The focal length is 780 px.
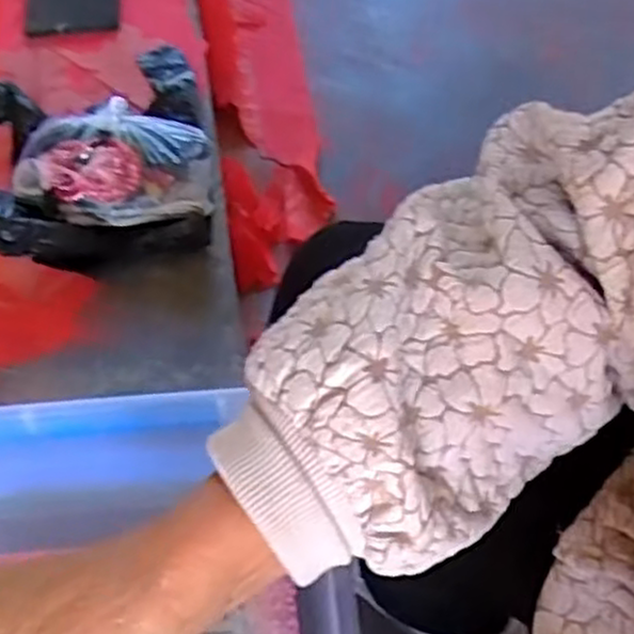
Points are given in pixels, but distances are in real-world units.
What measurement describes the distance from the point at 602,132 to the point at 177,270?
1.492ft

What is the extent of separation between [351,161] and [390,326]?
74.0 cm

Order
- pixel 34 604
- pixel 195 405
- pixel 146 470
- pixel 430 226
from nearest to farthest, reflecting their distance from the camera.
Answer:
pixel 34 604, pixel 430 226, pixel 195 405, pixel 146 470

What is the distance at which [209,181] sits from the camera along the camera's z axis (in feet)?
2.30

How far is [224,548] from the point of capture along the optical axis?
0.26 m

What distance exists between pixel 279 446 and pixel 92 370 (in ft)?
1.29

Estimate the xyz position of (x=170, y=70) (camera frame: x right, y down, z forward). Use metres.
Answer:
(-0.153, -0.256, 0.800)

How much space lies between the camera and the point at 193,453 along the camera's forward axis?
528mm

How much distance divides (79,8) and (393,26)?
19.00 inches

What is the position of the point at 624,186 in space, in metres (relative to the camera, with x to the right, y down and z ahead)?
(0.096, -0.041, 0.247)

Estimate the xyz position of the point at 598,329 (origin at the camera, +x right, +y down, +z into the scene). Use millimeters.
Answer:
(95, 4, 267)

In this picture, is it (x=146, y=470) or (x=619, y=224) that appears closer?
(x=619, y=224)

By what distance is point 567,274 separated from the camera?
0.27 metres

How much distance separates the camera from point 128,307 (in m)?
0.65

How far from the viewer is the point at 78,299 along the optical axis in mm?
641

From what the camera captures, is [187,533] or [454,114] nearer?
[187,533]

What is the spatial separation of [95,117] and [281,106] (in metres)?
0.38

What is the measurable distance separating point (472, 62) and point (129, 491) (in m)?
0.80

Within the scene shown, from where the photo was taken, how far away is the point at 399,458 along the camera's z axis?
25.3cm

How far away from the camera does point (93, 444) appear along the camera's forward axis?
509 mm

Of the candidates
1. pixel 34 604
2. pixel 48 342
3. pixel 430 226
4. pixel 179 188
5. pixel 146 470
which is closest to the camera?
pixel 34 604

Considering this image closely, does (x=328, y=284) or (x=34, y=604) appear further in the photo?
(x=328, y=284)

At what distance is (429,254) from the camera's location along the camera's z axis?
27.9cm
